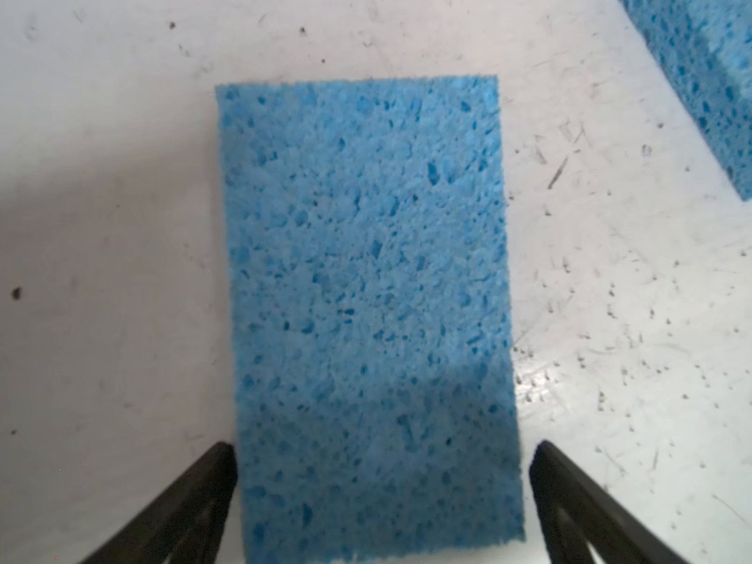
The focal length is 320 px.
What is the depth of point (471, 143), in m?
0.09
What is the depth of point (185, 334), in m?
0.10
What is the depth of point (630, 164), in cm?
10.5
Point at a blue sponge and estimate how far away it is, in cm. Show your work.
Location: (365, 202)
Edges: (233, 325), (509, 309)
Size in the image = √((509 - 233)² + (325 - 309)²) = 276 px
Real size ≈ 7.4 cm
Distance from the camera = focal length × real size / size in the image = 320 × 7.4 / 276 = 8.6 cm
